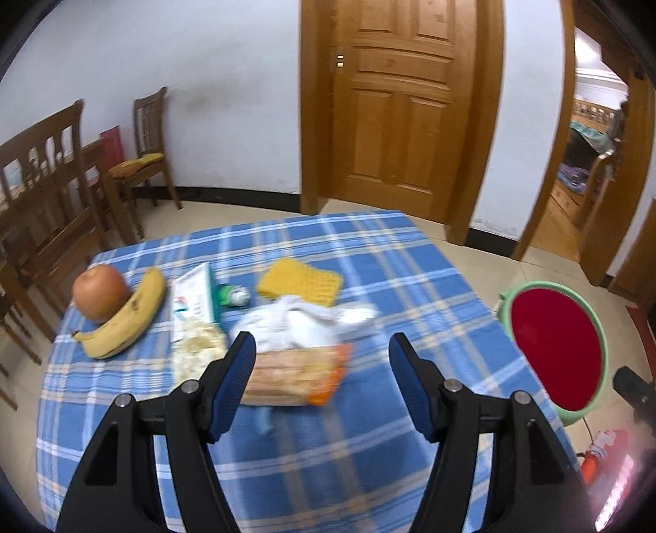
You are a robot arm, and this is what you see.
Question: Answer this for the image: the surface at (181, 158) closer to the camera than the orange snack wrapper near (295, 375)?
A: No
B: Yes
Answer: A

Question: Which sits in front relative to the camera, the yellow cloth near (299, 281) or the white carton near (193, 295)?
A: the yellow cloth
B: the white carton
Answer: B

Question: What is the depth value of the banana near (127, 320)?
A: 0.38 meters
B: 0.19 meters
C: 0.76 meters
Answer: B

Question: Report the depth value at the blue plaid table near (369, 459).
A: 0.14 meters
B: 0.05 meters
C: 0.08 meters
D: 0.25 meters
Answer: A

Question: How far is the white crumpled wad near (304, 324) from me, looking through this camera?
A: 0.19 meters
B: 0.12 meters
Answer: A

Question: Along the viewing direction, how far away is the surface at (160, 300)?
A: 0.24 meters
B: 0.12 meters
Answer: A

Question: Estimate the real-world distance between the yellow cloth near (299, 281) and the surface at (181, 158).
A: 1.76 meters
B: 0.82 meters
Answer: A

